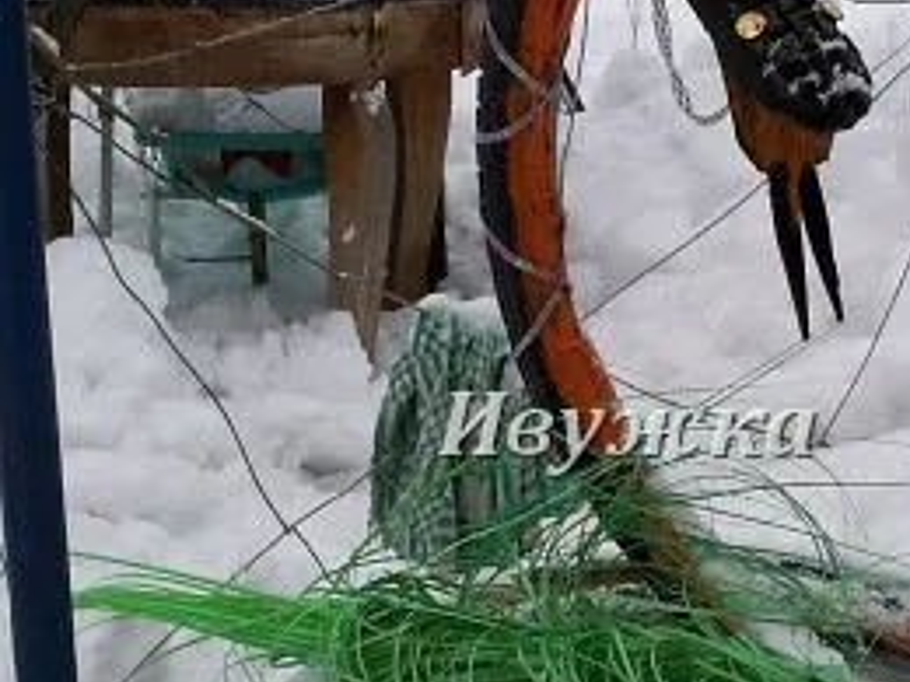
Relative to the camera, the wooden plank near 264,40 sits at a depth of 2.81 m.
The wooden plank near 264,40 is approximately 0.09 m in width.
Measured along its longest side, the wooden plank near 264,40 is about 0.44 m.
